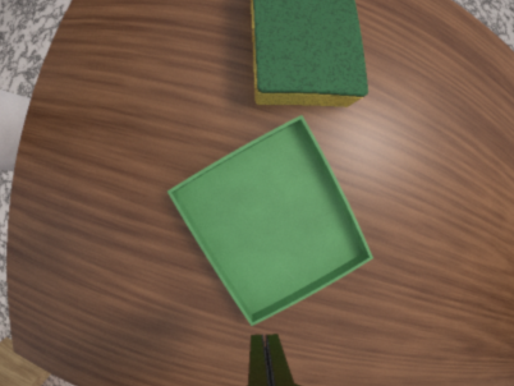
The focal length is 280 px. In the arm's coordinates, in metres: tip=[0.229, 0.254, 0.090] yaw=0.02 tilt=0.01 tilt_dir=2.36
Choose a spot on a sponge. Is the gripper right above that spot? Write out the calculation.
Sponge: at (307, 44)
Spot straight below the gripper: (256, 279)
Gap right in the image ≈ 0.033 m
Gap up in the image ≈ 0.163 m
Image right, in the arm's axes = (cos(yaw), sin(yaw)) = (cos(0.02), sin(0.02)) = (1.000, 0.020)
Image up, in the arm's axes = (-sin(yaw), cos(yaw)) = (-0.020, 1.000)
Move = gap right × image right + gap up × image up = 0.033 × (1.000, 0.020) + 0.163 × (-0.020, 1.000) = (0.030, 0.164) m
Target = tip + move = (0.229, 0.254) + (0.030, 0.164) = (0.259, 0.418) m
Length of the move = √(0.030² + 0.164²) = 0.167 m
Lined up (within 0.02 m)? 0.167 ≥ 0.02, so no
